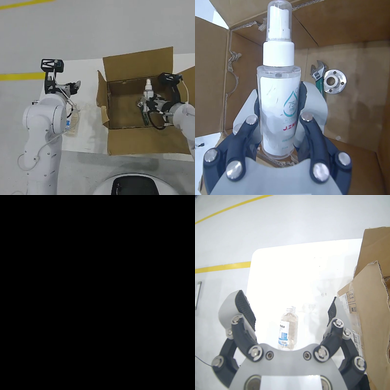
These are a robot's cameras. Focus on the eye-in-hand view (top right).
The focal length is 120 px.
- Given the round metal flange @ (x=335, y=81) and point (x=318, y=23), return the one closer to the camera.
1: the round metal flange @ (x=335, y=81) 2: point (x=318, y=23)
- 2
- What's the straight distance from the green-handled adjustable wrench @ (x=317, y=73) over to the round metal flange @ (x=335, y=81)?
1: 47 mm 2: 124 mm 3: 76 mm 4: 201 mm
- 1
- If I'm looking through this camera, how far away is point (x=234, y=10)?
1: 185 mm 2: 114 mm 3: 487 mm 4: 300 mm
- 1
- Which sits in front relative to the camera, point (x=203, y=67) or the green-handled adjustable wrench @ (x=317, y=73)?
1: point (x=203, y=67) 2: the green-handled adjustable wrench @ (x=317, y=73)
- 1
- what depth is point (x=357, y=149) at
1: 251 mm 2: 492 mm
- 1
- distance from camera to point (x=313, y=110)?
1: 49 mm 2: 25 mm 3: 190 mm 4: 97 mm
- 4
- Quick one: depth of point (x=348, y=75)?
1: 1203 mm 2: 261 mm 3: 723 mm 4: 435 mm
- 2
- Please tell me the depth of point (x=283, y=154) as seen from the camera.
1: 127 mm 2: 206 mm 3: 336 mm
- 1
